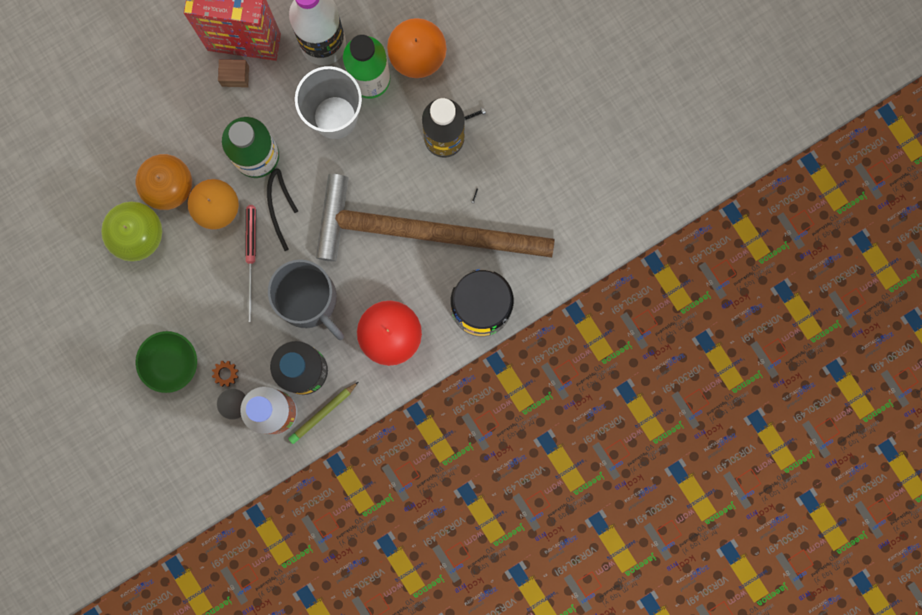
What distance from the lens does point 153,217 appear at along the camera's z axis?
78.89 inches

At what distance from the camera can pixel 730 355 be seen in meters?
2.657

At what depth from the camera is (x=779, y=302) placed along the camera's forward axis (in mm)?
2665

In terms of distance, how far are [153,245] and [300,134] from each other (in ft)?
0.791

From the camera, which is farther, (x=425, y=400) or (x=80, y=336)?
(x=425, y=400)

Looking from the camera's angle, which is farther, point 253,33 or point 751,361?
point 751,361

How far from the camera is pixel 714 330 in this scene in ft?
8.729

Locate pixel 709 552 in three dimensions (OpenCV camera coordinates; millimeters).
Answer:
(413, 408, 2628)

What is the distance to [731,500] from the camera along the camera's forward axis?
8.647 feet

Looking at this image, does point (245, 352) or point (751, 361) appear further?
point (751, 361)

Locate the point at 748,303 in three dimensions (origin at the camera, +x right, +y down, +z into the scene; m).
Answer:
(0.485, -0.007, 2.665)

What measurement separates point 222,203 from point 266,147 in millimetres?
99

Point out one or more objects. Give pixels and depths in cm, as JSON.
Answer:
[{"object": "block", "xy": [233, 73], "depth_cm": 203.8}, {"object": "cup", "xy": [329, 101], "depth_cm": 206.6}]

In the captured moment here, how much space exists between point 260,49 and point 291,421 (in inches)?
18.79

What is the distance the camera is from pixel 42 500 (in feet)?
6.642

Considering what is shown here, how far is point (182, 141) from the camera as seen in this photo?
81.33 inches

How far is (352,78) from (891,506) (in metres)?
1.248

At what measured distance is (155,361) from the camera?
2.036 meters
